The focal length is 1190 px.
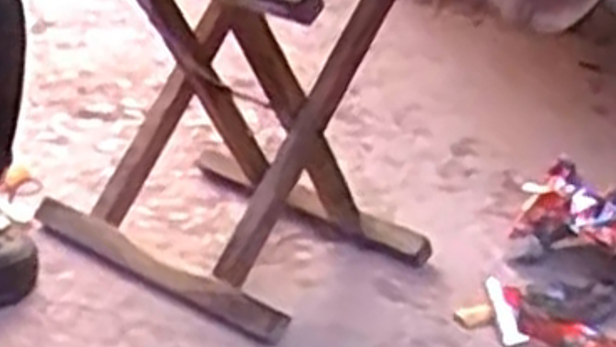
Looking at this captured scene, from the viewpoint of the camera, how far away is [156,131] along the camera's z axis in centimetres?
119.2

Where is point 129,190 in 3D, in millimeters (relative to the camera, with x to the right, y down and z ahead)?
(-176, 17, 1185)

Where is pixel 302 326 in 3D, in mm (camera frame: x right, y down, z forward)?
(-5, 136, 1068)

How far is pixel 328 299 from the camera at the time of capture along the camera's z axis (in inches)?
44.30

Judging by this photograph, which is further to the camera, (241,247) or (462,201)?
(462,201)

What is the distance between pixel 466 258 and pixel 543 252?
8.0 cm

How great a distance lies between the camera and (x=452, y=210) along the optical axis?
4.524 ft

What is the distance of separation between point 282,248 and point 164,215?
147 mm

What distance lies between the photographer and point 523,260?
1226 mm

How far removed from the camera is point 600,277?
1184 mm

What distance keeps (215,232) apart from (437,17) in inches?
37.34

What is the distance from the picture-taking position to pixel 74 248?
1.14 m

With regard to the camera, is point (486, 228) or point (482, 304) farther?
point (486, 228)

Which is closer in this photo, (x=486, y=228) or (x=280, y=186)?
(x=280, y=186)

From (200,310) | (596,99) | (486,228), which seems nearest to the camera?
(200,310)

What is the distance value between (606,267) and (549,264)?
0.06 m

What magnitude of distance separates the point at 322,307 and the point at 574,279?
27.5 centimetres

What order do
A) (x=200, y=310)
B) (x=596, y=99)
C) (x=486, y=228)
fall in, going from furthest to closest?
(x=596, y=99), (x=486, y=228), (x=200, y=310)

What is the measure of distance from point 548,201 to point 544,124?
557 millimetres

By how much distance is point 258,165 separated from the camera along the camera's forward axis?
1.27 metres

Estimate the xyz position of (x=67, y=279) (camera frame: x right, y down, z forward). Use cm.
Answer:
(-21.8, 9.6, 108.8)

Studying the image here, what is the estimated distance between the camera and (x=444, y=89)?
1890 mm

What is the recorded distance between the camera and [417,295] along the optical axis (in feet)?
3.72
